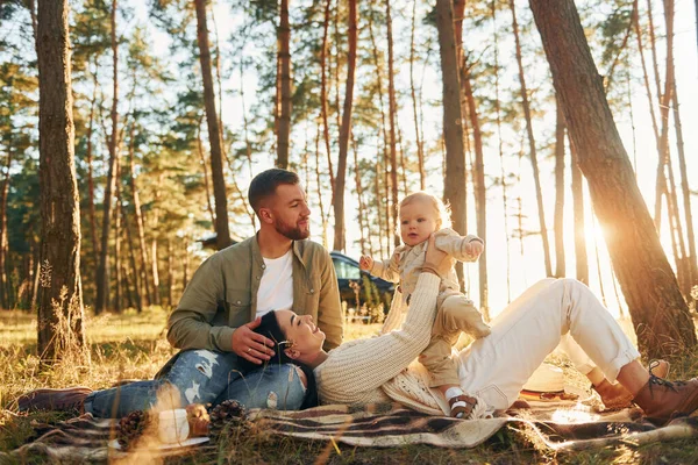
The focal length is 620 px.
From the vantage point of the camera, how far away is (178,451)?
2.81 metres

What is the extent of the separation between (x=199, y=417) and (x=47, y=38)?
4322 millimetres

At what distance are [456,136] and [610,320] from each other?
481cm

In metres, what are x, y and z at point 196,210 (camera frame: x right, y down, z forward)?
(-7.09, -1.00, 28.95)

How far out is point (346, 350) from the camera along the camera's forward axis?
3455 mm

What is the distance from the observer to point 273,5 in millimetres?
12531

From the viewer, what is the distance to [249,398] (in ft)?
10.9

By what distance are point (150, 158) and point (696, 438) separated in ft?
79.6

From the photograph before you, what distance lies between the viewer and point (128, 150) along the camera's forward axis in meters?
25.1

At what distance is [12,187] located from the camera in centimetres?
2577

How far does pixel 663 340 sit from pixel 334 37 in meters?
13.4

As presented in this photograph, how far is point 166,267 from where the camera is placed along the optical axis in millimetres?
40812

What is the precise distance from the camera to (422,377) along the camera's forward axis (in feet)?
11.6

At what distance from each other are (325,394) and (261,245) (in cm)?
108

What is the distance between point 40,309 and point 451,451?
14.2 feet

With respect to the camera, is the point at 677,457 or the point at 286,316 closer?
the point at 677,457

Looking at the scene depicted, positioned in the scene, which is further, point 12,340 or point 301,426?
point 12,340

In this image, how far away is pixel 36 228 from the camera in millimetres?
31797

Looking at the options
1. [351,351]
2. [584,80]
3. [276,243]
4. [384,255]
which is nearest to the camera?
[351,351]

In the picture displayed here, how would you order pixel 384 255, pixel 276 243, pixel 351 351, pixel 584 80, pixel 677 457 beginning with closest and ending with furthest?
1. pixel 677 457
2. pixel 351 351
3. pixel 276 243
4. pixel 584 80
5. pixel 384 255

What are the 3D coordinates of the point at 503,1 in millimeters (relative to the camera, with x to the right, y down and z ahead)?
(4208, -6304, 17047)

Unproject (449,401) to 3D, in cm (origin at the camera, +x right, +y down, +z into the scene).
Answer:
(54, 90, 333)

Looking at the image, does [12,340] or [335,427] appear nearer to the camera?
[335,427]
